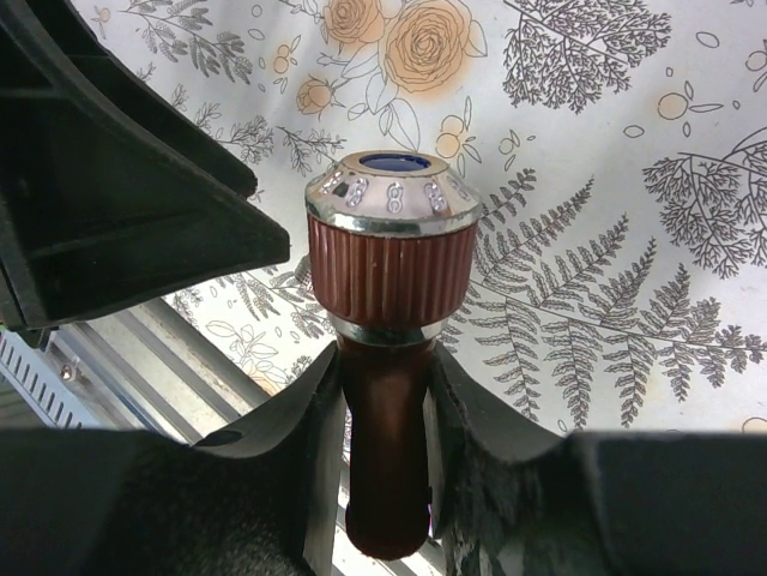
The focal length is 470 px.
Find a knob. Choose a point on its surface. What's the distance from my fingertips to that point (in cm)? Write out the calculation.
Where the fingertips would meet: pixel (385, 352), depth ≈ 14.9 cm
Knob: pixel (392, 215), depth ≈ 8.5 cm
Forward = object depth − fingertip depth = 8.5 − 14.9 = -6.4 cm
Right of the fingertips ≈ 0.2 cm
Down from the fingertips ≈ -3.3 cm
Total distance = √(forward² + right² + down²) = √((-6.4)² + 0.2² + (-3.3)²) = 7.2 cm
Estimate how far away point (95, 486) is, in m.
0.03
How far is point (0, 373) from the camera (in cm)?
34.9
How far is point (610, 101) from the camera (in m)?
0.17
